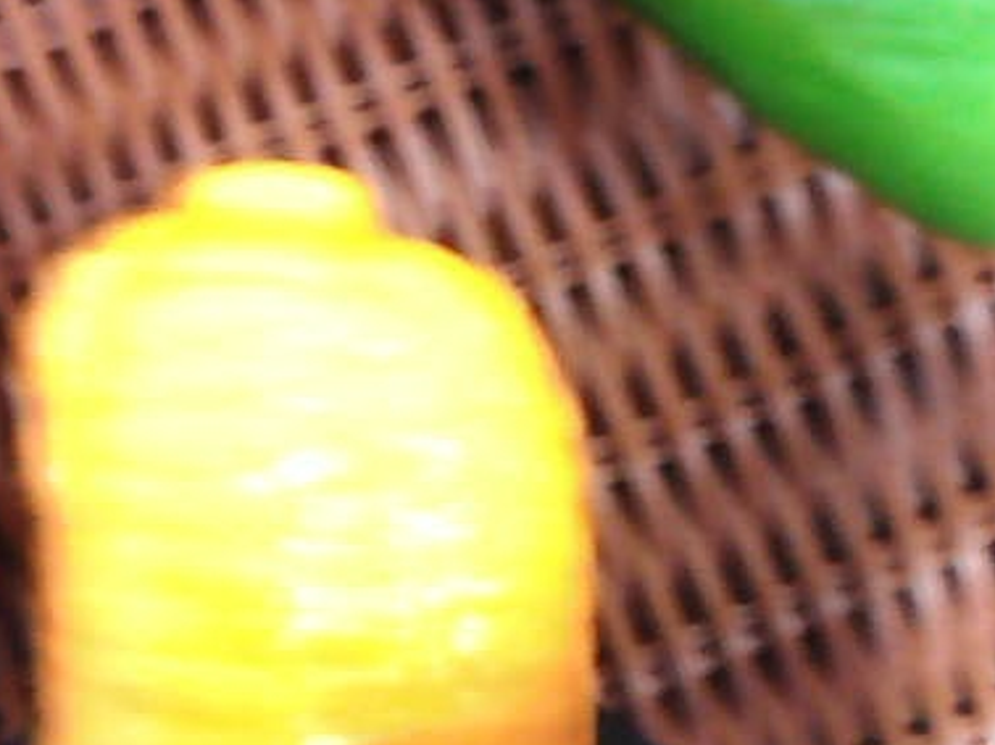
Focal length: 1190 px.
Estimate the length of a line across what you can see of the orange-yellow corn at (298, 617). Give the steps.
Actual span: about 4.2 cm
Edge pixels: (31, 622), (589, 612)
Apparent span = sqrt((589 - 31)^2 + (622 - 612)^2) = 558 px
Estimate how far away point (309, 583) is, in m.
0.078
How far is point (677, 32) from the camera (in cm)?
11.0
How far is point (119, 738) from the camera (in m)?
0.081
